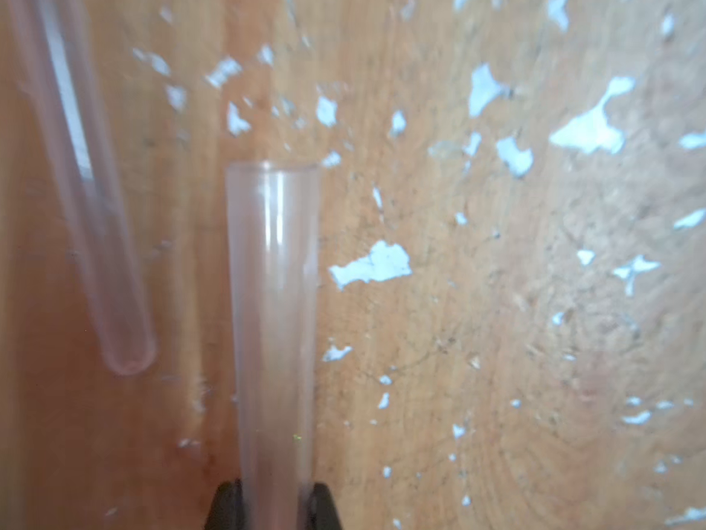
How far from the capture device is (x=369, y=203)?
10.3cm

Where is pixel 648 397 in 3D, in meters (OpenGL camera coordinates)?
(0.069, -0.030, -0.110)

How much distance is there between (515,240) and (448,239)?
15 millimetres

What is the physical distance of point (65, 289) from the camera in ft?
0.366

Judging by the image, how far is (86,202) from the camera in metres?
0.106

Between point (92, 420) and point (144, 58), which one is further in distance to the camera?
point (92, 420)

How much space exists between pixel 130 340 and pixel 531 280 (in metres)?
0.111

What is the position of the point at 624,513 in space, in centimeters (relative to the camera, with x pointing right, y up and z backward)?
(6.8, -6.0, -11.7)

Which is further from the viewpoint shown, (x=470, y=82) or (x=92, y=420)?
(x=92, y=420)

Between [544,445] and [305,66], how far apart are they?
10.8 centimetres

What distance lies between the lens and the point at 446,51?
0.096 meters

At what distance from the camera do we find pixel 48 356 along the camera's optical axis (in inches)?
4.57

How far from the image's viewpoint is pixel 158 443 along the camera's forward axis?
0.394ft

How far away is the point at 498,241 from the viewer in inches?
4.10

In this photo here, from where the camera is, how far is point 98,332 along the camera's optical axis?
0.373ft

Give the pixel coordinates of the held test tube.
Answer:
[272,328]

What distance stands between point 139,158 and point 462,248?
0.284 feet
